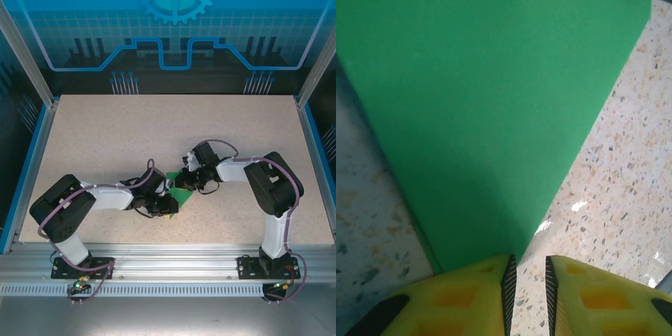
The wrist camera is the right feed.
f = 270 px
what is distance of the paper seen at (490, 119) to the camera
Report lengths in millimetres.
roughly 71 millimetres

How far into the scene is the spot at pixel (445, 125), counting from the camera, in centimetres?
roughly 6.5 centimetres

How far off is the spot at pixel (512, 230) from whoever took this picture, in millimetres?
roughly 89 millimetres

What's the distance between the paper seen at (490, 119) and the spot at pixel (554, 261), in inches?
roughly 1.8 inches

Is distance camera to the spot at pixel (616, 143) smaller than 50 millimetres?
nope

